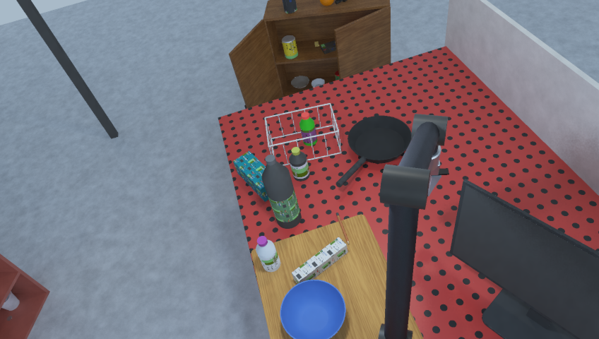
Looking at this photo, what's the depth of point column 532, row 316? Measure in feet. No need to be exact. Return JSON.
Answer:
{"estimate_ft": 4}
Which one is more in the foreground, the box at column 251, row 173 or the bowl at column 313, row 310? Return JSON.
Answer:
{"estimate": "bowl"}
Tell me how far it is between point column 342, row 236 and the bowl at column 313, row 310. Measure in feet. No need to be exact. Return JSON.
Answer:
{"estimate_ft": 1}
